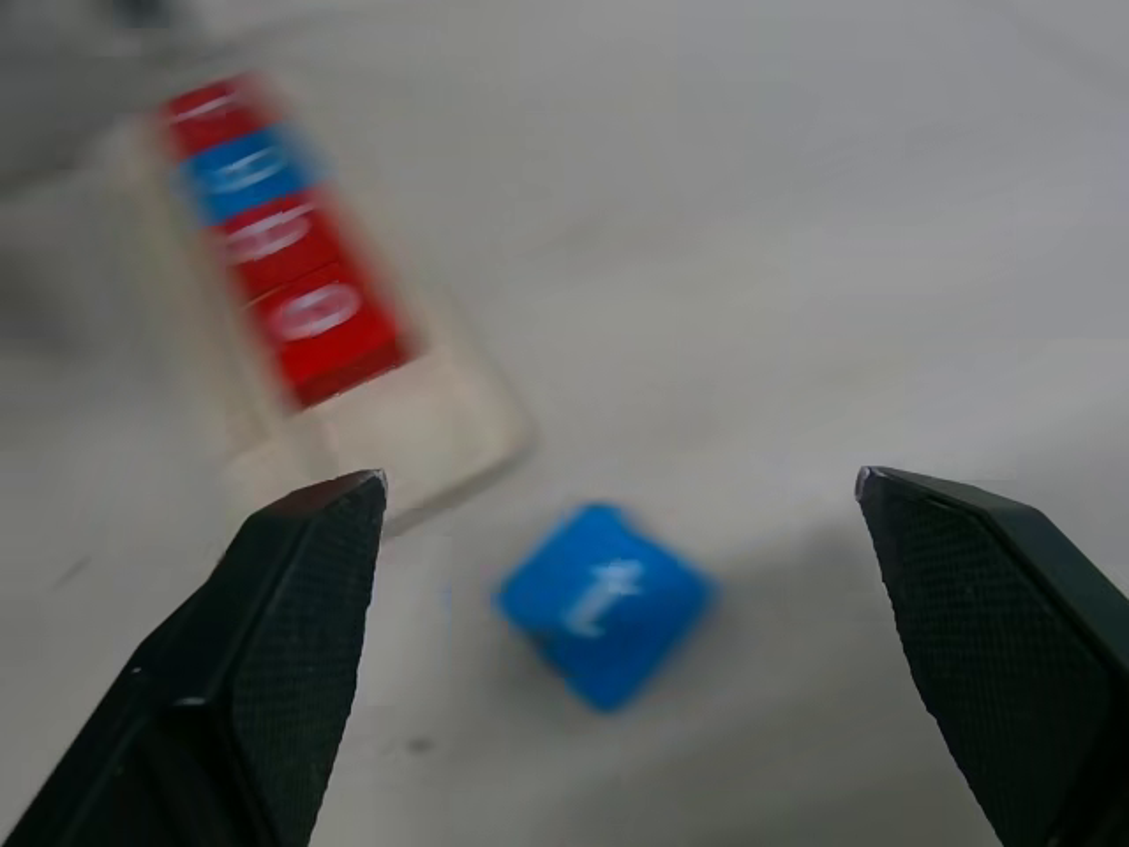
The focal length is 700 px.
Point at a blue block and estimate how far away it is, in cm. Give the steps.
Location: (605, 600)
Edge pixels: (540, 548), (666, 656)
Apparent size = sqrt((666 - 540)^2 + (656 - 548)^2) = 166 px
True size ≈ 3.1 cm
Distance = focal length * true size / apparent size = 700 * 3.1 / 166 = 13.1 cm
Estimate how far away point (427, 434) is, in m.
0.155
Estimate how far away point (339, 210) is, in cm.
19.1
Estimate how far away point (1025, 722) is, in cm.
6.7
